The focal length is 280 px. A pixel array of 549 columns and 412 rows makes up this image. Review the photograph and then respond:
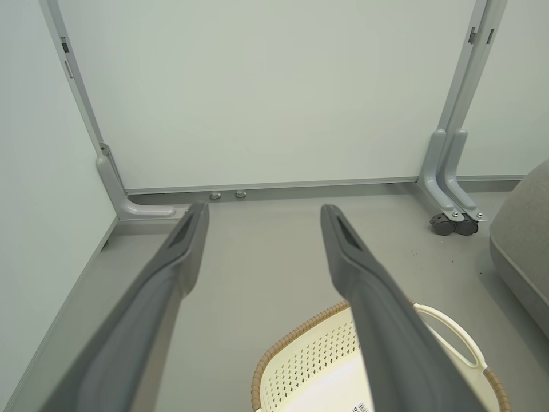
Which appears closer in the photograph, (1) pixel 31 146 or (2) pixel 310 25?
(1) pixel 31 146

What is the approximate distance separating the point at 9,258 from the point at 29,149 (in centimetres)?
18.1

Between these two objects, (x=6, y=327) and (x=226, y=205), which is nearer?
(x=6, y=327)

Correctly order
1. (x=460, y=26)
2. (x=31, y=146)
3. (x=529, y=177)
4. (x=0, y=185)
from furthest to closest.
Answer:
(x=460, y=26)
(x=529, y=177)
(x=31, y=146)
(x=0, y=185)

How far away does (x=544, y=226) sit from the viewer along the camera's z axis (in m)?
0.513

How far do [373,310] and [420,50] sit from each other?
813mm

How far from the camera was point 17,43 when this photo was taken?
40.3cm

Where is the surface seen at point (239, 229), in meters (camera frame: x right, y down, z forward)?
(-0.101, 0.067, 0.822)

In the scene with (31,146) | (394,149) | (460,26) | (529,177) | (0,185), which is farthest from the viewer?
(394,149)

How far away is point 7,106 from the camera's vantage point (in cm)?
38.9

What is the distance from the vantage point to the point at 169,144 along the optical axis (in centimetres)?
76.1

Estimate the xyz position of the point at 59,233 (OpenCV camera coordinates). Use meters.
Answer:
(-0.413, 0.054, 0.508)

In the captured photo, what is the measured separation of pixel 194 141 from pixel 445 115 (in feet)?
2.319

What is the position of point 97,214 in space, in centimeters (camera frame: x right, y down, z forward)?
(-42.1, 2.1, 63.8)

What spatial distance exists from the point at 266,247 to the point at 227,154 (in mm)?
288

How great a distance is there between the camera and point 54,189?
494mm

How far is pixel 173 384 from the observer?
0.500 m

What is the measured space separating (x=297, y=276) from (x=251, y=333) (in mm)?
180

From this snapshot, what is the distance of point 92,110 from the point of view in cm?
67.8

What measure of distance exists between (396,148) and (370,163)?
8.2cm

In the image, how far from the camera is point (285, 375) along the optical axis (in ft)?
1.455

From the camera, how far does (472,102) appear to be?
779 mm
